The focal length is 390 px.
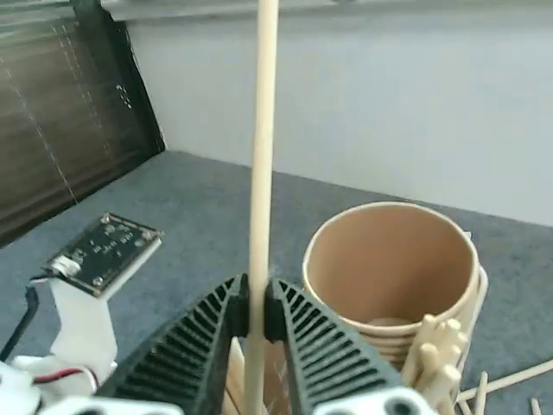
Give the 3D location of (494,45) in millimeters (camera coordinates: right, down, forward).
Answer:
(195, -153, 367)

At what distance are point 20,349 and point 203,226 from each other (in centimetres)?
23.8

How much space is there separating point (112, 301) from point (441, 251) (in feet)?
1.224

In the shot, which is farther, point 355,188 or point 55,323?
point 355,188

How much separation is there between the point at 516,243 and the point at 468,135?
0.409 feet

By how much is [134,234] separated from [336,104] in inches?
15.16

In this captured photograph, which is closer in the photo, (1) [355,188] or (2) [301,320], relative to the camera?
(2) [301,320]

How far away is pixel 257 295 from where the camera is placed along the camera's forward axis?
0.123 metres

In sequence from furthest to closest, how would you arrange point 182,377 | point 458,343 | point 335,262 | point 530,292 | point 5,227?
point 5,227 > point 530,292 > point 335,262 > point 458,343 > point 182,377

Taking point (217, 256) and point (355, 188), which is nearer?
point (217, 256)

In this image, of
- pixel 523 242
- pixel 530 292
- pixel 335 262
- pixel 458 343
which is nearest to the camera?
pixel 458 343

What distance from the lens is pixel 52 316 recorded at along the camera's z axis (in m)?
0.428

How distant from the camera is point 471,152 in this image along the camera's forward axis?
433mm

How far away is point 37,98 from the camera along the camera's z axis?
0.573 m

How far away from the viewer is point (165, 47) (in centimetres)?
61.0

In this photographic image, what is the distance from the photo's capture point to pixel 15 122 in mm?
556

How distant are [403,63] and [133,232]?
1.189ft

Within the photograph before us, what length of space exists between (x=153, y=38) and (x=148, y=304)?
0.424 m

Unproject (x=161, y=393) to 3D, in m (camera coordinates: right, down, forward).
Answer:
(-0.025, 0.037, 0.079)

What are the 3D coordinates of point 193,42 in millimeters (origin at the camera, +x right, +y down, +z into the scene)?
(-137, -243, 574)

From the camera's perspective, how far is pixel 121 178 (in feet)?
2.255

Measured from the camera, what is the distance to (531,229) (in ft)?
1.398

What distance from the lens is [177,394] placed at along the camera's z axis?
8.0cm
